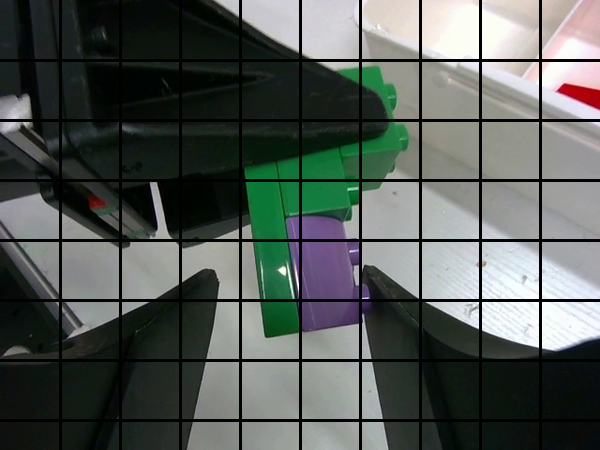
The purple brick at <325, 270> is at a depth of 10.2 cm.
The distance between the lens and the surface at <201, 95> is 10.1 cm.
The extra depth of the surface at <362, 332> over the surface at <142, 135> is 14.6 cm.
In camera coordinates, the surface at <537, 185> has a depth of 20.8 cm.
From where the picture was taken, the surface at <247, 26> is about 10.8 cm away.
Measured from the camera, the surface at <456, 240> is 23.2 cm away.
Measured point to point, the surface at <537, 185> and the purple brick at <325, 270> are 17.0 cm apart.
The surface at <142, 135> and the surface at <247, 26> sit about 5.0 cm from each other.
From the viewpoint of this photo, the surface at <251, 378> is 23.6 cm away.
